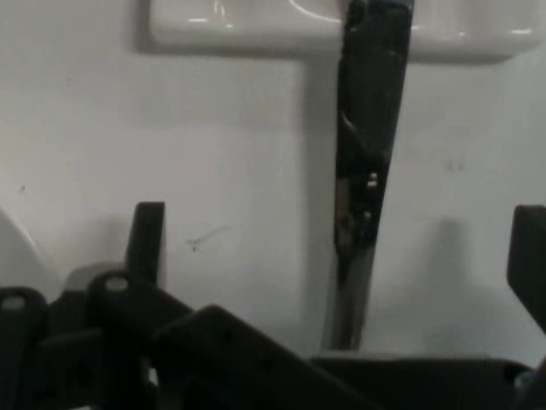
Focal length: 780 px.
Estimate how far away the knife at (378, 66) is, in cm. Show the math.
Real span ≈ 1.7 cm
Edge pixels: (340, 61), (405, 70)
Span in pixels = sqrt((405 - 340)^2 + (70 - 61)^2) = 66 px
Distance from the camera = focal length * real span / span in pixels = 780 * 1.7 / 66 = 20.1 cm
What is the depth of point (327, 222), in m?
0.22
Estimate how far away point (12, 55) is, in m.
0.22
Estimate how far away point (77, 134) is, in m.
0.22
